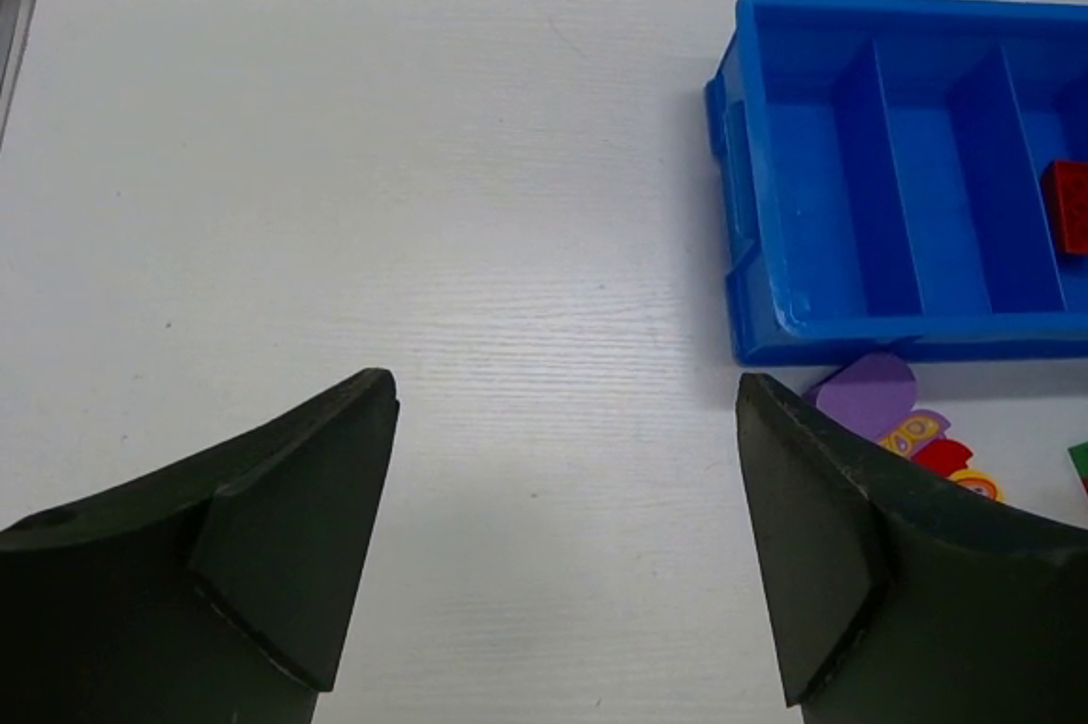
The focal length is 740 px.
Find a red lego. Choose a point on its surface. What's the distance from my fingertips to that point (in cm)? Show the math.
Where the fingertips would meet: pixel (562, 388), depth ~ 14.9 cm
Red lego: pixel (1075, 185), depth ~ 46.6 cm
Ahead = object depth - fingertip depth = 46.6 - 14.9 = 31.7 cm
Right of the fingertips ~ 31.5 cm
Down from the fingertips ~ -9.3 cm
Straight-line distance = sqrt(ahead**2 + right**2 + down**2) = sqrt(31.7**2 + 31.5**2 + (-9.3)**2) = 45.6 cm
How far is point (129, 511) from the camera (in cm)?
7.8
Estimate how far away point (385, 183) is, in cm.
43.9
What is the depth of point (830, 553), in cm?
9.1
